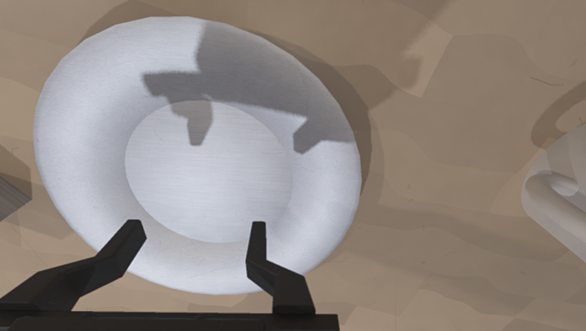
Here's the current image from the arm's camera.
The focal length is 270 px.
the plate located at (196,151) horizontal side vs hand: Left
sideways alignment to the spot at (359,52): Right: 7.9 centimetres
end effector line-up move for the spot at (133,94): Left: 3.6 centimetres, up: 5.3 centimetres
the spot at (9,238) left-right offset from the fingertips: Left: 16.1 centimetres
